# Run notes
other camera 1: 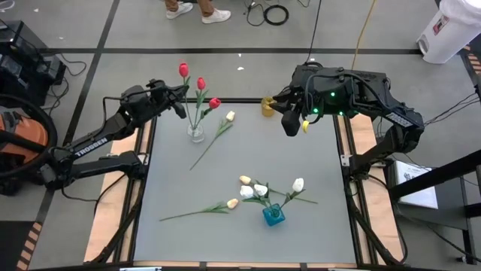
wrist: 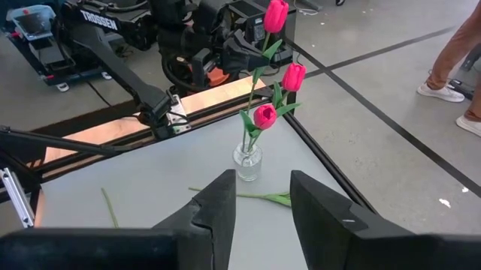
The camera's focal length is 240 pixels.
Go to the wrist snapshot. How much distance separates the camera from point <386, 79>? 2.19 metres
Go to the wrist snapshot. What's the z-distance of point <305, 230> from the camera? 0.09 metres
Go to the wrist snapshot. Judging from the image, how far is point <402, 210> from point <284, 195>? 1.20 metres
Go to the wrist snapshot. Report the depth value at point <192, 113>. 0.79 metres
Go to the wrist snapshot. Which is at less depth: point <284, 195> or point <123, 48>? Point <284, 195>
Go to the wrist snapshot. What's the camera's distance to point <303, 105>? 2.04 metres
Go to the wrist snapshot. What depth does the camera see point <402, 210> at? 1.39 metres
